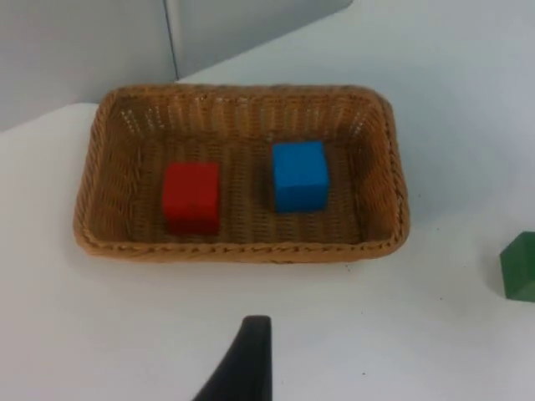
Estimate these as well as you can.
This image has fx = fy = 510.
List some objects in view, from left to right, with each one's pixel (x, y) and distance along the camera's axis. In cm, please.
- wicker basket: [136, 131]; 54.6 cm
- red cube: [191, 190]; 46.5 cm
- blue cube: [301, 179]; 47.6 cm

